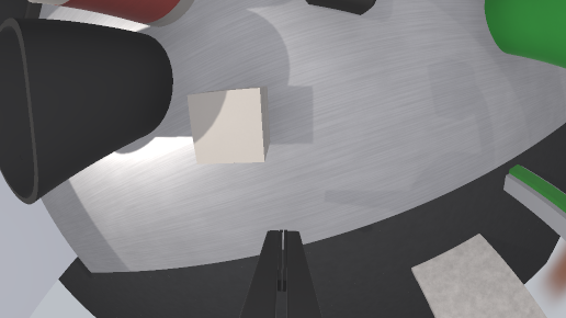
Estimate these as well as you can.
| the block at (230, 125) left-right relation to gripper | left |
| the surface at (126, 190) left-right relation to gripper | left |
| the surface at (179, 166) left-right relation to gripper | left |
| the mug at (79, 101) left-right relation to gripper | left |
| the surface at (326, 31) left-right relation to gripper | right |
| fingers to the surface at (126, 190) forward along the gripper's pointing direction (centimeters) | 5 |
